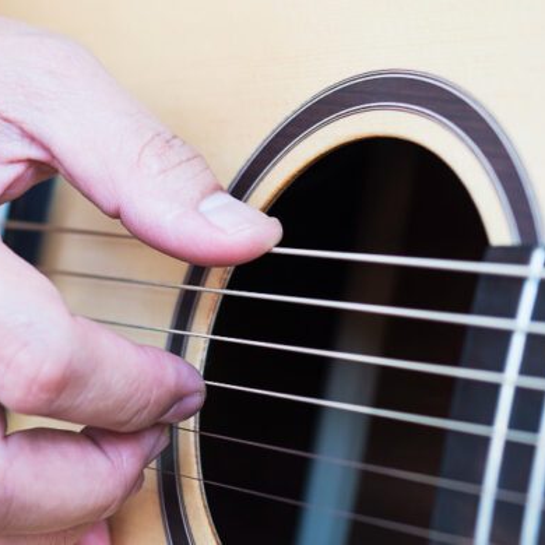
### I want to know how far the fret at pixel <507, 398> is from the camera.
It's roughly 25.6 cm from the lens.

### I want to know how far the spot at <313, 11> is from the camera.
It's roughly 31.5 cm from the lens.

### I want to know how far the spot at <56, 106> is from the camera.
It's roughly 30.6 cm from the lens.

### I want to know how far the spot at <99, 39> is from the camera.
It's roughly 36.4 cm from the lens.

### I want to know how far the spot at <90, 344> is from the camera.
It's roughly 27.1 cm from the lens.

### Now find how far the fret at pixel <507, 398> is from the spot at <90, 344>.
approx 7.8 cm

